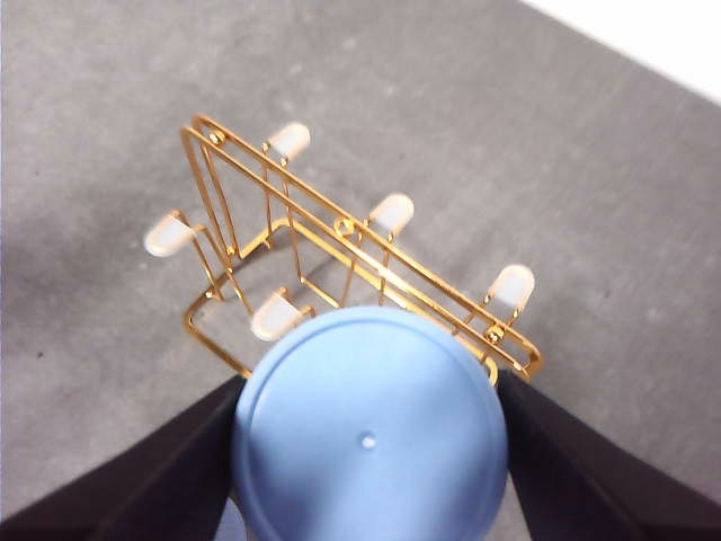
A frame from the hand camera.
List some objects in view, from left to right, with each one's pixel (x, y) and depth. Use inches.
- blue round object: [368, 423]; 4.0 in
- gold wire cup rack: [386, 228]; 11.5 in

